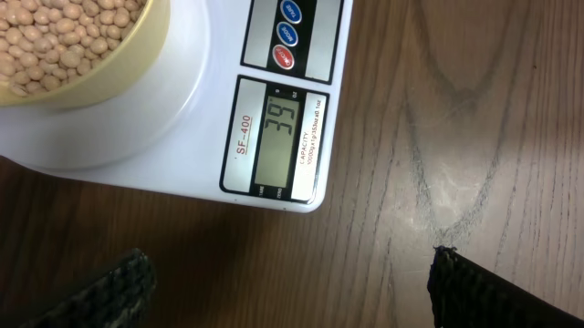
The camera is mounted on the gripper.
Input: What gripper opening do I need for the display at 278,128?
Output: 1.9 cm
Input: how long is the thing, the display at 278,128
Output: 5.1 cm
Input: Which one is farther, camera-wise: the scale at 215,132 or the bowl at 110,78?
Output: the scale
